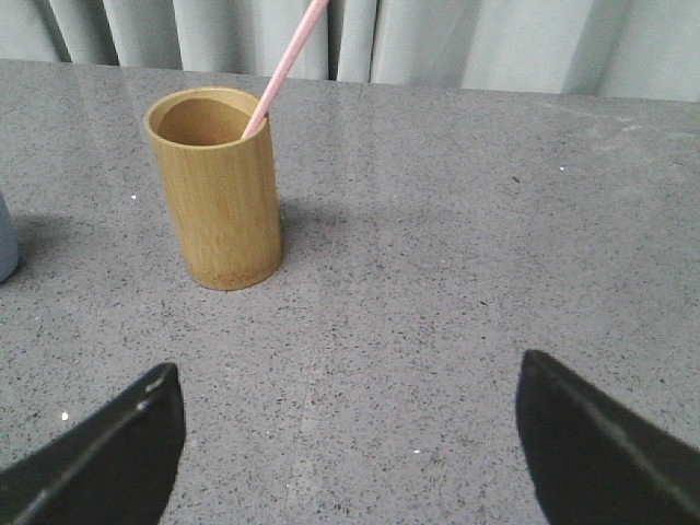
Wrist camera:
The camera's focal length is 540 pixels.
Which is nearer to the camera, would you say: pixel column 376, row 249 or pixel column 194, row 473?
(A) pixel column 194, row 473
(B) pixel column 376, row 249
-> (A) pixel column 194, row 473
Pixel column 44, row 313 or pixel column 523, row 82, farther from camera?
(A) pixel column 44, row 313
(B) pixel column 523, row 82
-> (B) pixel column 523, row 82
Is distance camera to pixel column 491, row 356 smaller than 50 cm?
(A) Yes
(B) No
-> (A) Yes
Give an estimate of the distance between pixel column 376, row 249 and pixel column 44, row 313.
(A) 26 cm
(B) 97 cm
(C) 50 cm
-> (A) 26 cm
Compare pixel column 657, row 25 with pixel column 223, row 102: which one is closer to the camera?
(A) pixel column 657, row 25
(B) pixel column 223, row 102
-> (B) pixel column 223, row 102
